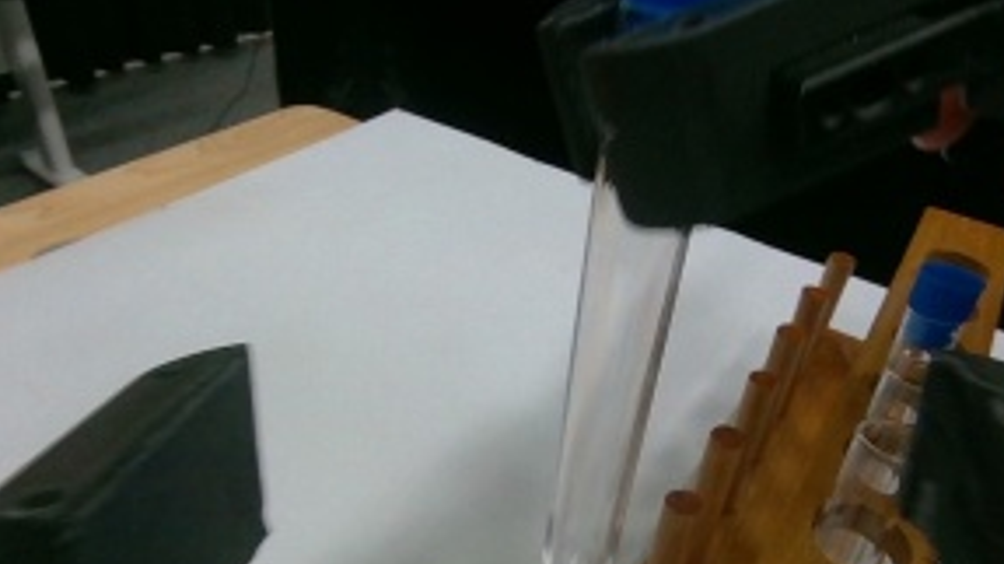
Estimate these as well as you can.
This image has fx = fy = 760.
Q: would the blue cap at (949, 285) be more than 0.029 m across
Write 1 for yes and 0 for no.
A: 0
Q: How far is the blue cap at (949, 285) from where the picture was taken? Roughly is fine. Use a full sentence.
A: From the look of it, the blue cap at (949, 285) is 0.19 m from the camera.
